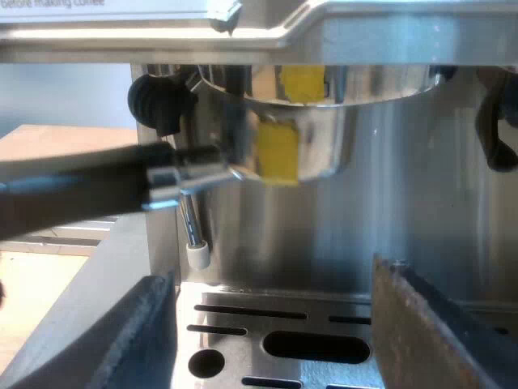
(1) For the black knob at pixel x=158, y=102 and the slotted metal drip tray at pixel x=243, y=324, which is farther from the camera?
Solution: the slotted metal drip tray
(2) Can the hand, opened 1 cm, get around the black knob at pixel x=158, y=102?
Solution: no
